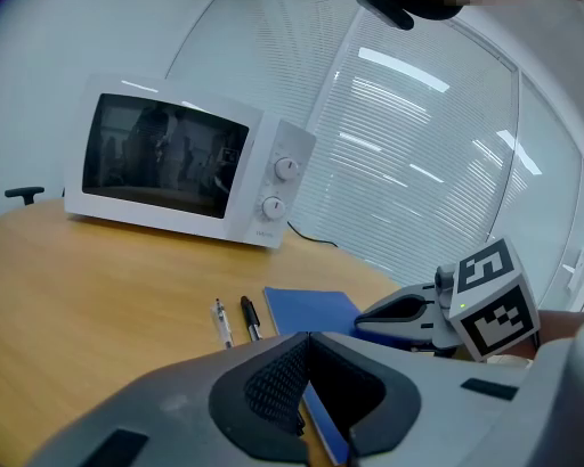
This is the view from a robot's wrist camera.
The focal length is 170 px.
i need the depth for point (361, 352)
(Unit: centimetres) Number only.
6.8

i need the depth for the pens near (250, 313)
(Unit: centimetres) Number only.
16.9

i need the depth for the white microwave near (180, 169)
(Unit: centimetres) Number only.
24.7

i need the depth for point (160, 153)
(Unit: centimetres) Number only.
22.6

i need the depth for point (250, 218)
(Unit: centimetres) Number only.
31.7

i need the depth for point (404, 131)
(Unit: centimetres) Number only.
63.9

